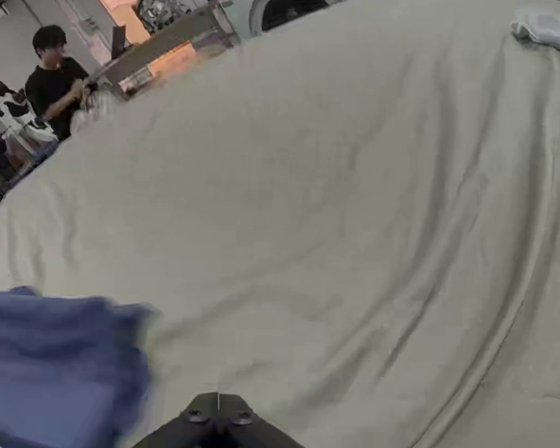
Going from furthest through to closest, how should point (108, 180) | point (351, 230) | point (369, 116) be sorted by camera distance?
point (108, 180) → point (369, 116) → point (351, 230)

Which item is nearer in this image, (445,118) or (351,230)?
(351,230)

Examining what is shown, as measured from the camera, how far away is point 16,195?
0.813 meters

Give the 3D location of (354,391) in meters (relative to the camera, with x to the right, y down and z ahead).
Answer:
(0.041, 0.083, 0.141)

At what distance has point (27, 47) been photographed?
157.77 inches

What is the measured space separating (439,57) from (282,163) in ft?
0.876

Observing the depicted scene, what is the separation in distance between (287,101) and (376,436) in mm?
377

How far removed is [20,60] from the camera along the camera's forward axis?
386.6 centimetres

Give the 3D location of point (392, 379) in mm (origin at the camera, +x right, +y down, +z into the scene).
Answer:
(60, 75, 139)

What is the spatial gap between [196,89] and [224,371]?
62.4 cm

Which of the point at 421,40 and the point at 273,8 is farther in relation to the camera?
the point at 273,8

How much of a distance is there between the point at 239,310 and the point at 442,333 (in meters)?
0.127

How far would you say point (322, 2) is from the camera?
126.9 cm

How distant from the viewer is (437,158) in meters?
0.228

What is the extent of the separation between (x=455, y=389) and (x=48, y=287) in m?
0.429

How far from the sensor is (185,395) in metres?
0.169

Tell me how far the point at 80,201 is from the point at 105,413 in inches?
16.25

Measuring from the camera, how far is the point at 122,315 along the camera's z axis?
0.224 metres

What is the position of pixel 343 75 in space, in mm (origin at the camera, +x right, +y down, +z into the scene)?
(92, -202, 395)

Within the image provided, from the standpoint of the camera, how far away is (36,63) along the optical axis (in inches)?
164.91

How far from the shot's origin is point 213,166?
0.349 metres

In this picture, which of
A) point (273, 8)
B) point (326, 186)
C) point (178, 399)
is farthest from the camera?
point (273, 8)

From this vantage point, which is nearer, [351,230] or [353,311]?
[353,311]
